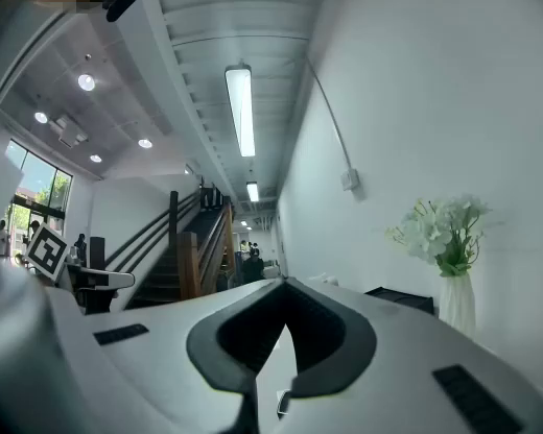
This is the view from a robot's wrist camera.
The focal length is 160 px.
**Question:** depth of the point at column 360, row 127
In m, please. Number only.
**Answer:** 0.57

**Question:** depth of the point at column 280, row 89
In m, please. Number only.
**Answer:** 1.37

**Question:** depth of the point at column 222, row 95
In m, please. Number only.
**Answer:** 1.40

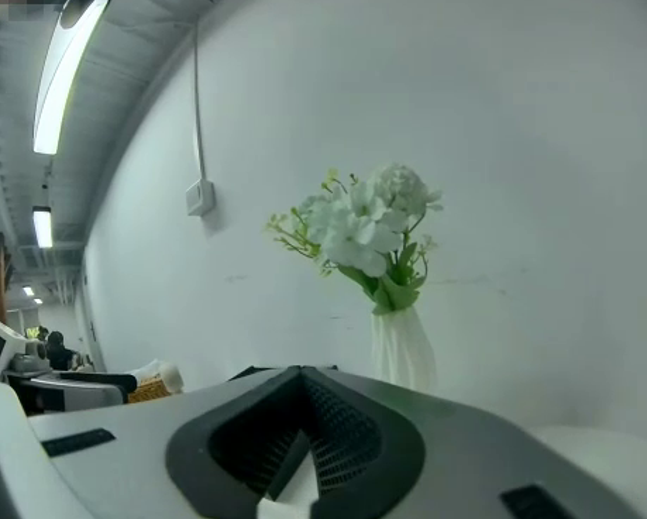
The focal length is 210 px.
**Question:** depth of the point at column 241, row 408
In m, please. Number only.
**Answer:** 0.07

**Question:** depth of the point at column 392, row 337
In m, please. Number only.
**Answer:** 0.21

**Question:** depth of the point at column 422, row 295
In m, please. Number only.
**Answer:** 0.35

